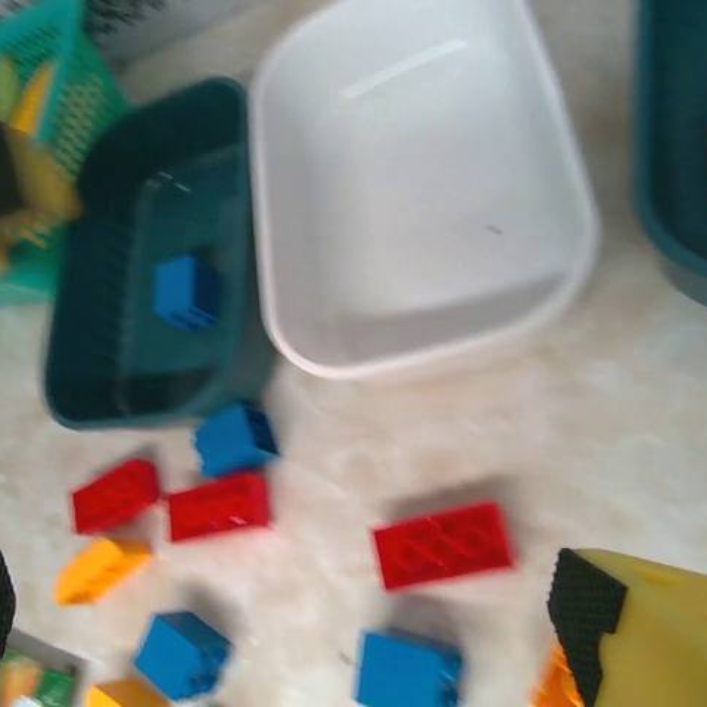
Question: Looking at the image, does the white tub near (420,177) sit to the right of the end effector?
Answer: yes

